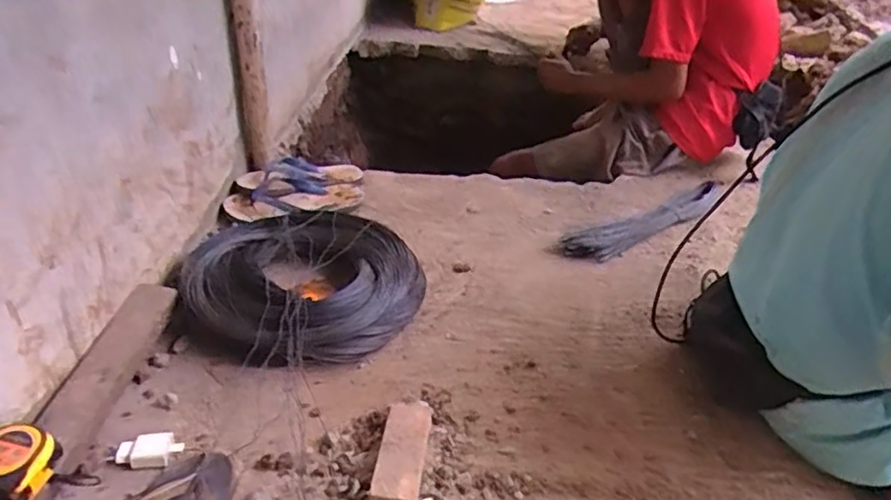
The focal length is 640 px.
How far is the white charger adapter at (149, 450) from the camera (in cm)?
78.4
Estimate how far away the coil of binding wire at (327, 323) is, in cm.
102.1
